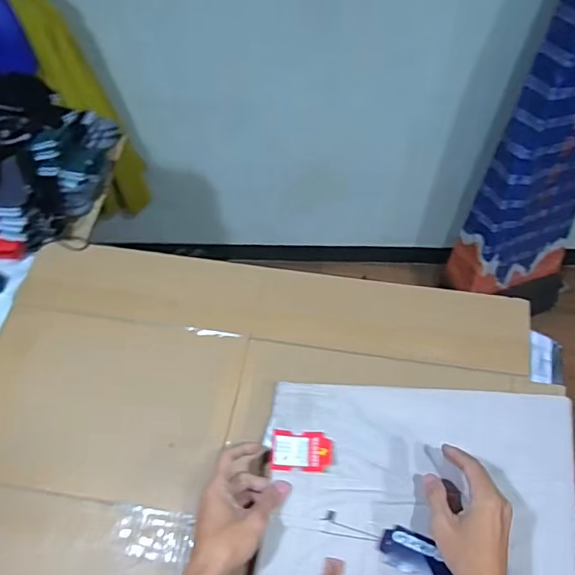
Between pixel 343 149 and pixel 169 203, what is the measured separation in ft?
2.27

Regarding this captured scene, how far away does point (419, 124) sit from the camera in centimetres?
173.2

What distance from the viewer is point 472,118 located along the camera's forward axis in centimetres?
166.2

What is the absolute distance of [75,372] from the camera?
27.29 inches

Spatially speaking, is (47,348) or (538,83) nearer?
(47,348)

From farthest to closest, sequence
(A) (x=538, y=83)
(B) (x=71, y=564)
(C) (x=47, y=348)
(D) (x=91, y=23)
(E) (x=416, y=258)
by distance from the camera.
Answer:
(E) (x=416, y=258)
(D) (x=91, y=23)
(A) (x=538, y=83)
(C) (x=47, y=348)
(B) (x=71, y=564)

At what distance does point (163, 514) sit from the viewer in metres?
0.57

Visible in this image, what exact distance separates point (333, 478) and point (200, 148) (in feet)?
5.09

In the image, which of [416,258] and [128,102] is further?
[416,258]

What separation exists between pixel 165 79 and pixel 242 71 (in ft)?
0.82

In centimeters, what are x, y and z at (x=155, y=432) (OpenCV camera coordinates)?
(-17.1, 19.4, 63.7)

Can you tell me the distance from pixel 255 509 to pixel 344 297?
0.35 meters

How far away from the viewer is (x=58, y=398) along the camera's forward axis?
0.67 m

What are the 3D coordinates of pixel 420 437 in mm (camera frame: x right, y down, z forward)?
(169, 193, 595)

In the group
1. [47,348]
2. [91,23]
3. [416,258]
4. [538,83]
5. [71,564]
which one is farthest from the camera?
[416,258]

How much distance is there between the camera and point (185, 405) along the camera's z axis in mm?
660

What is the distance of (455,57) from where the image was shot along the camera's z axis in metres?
1.57

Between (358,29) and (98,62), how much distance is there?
79.0cm

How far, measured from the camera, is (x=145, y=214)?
2.07m

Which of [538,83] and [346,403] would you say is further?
[538,83]

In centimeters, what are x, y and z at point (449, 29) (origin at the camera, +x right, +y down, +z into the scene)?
(46.1, -69.2, 153.8)

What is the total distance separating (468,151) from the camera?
1725 millimetres

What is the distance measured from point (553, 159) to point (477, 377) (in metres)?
0.99
